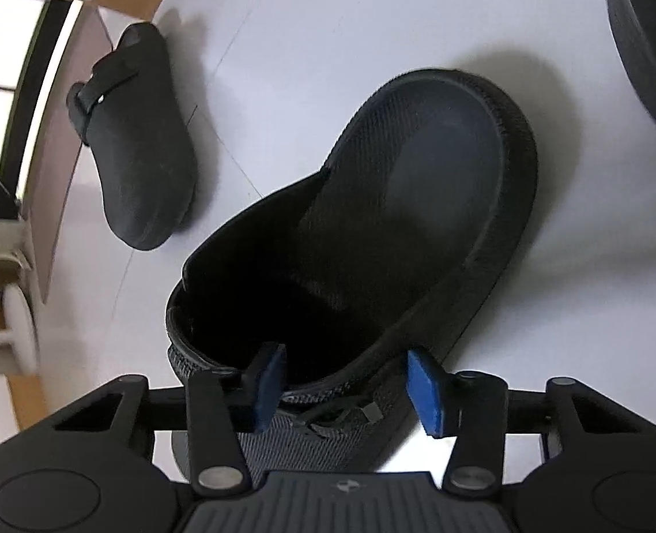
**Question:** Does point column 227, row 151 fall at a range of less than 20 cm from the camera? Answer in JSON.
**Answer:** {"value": false}

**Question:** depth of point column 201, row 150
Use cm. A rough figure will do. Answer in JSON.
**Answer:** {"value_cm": 34}

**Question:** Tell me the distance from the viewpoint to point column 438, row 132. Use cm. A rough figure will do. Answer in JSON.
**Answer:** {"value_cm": 17}

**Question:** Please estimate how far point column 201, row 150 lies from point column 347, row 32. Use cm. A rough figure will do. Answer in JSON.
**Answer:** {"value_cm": 16}

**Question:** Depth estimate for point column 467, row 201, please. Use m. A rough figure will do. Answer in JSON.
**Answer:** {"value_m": 0.17}

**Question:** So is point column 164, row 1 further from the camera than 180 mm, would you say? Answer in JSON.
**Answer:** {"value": true}

